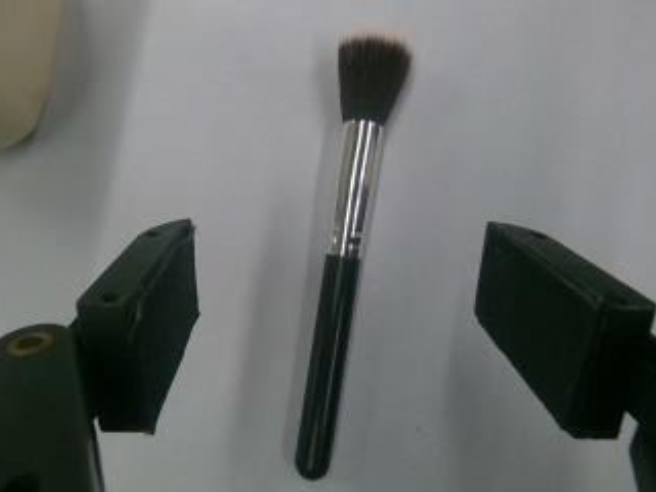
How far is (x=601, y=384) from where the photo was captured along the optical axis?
0.076m

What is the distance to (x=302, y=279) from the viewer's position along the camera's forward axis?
16.1cm

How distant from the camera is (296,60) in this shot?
166mm

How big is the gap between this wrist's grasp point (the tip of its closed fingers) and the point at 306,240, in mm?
51

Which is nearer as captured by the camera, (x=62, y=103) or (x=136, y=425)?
(x=136, y=425)

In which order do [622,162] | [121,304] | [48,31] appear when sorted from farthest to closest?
[622,162]
[48,31]
[121,304]

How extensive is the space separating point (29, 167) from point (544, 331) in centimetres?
17.4

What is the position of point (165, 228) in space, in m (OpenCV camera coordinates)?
(-0.037, -0.004, 0.099)

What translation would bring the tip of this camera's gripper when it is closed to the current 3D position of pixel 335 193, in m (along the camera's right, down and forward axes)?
(0.001, -0.021, 0.047)

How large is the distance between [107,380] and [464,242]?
13.0cm

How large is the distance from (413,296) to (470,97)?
0.251 ft

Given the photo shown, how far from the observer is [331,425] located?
0.148 m

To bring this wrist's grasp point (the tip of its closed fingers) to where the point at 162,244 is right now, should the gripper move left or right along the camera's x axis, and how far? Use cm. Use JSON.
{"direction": "left", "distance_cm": 3.4}

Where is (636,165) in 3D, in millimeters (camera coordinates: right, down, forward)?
(112, -30, 171)

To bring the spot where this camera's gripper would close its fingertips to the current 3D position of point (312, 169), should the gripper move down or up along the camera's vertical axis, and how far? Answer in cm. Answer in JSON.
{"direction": "up", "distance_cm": 3.0}

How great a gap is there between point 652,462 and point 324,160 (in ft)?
0.407

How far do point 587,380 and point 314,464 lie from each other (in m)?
0.098

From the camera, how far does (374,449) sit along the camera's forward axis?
158 millimetres

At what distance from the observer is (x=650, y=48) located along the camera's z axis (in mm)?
174

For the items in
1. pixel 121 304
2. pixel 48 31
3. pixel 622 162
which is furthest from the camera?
pixel 622 162

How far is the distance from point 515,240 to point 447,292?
71 mm

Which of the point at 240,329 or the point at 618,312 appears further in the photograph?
the point at 240,329

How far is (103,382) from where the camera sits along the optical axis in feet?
0.225

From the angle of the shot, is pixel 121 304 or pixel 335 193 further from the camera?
pixel 335 193

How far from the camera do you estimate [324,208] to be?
0.535 ft

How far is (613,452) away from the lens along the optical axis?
163 millimetres

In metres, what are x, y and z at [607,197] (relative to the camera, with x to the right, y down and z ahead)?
(0.101, -0.018, 0.169)
